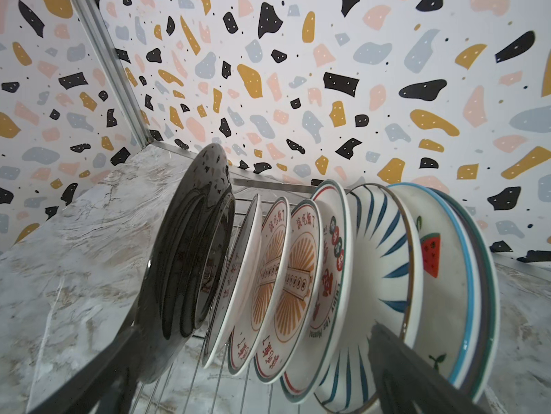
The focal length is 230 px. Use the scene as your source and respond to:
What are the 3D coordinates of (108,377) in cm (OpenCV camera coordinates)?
(-5.2, 5.0, 6.8)

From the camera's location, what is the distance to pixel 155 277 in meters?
0.152

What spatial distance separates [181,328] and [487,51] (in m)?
0.427

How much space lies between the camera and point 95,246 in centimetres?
39.8

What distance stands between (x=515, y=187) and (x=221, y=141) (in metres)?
0.520

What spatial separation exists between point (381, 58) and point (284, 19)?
14.7cm

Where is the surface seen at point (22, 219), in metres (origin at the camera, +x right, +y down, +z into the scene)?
(-0.549, 0.026, 0.456)

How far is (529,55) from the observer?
0.894 feet

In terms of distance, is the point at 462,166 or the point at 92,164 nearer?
the point at 462,166

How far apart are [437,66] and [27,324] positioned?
0.657 meters

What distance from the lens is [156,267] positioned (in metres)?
0.152

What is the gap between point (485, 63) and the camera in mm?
289

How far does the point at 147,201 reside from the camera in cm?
47.3

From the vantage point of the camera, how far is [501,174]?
0.354 meters

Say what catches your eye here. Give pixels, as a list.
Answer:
- plates (292, 273)

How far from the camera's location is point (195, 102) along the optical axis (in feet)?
1.660

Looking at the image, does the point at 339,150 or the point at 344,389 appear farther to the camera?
the point at 339,150

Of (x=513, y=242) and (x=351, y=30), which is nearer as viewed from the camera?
(x=351, y=30)
